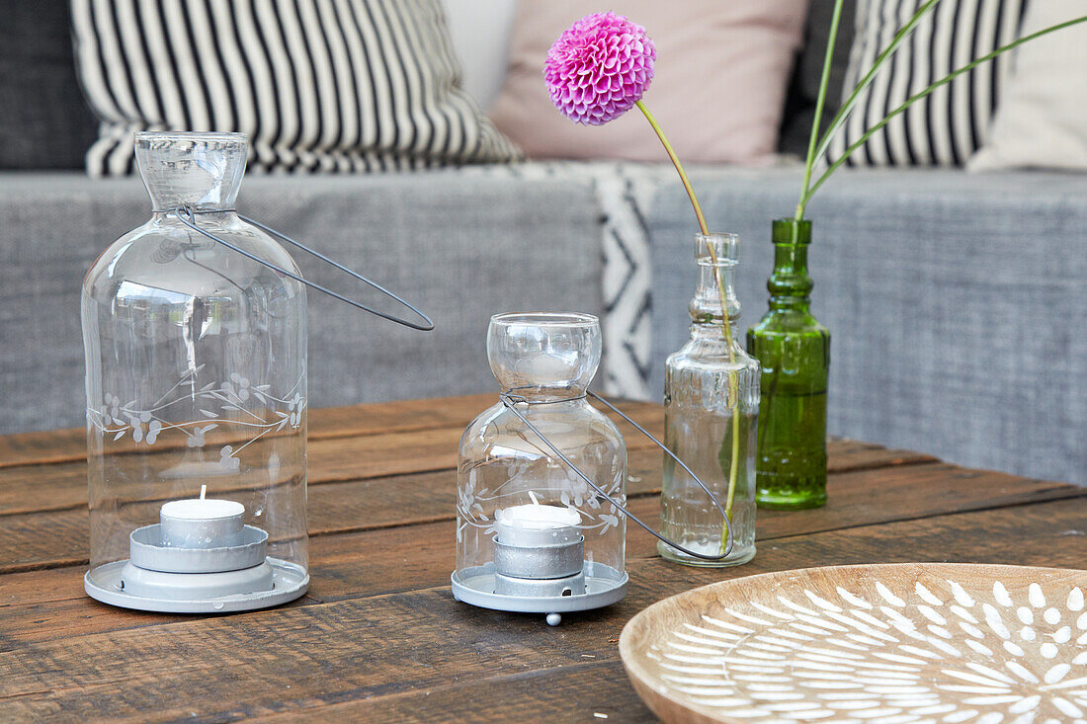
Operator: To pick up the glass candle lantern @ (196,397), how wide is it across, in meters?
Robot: 0.10
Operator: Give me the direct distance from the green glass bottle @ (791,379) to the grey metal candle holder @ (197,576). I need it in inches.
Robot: 15
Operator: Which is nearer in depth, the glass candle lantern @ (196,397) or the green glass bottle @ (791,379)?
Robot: glass candle lantern
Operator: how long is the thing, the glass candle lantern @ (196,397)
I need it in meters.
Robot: 0.22
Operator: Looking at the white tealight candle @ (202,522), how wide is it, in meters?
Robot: 0.04
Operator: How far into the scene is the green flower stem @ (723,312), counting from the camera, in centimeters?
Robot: 90
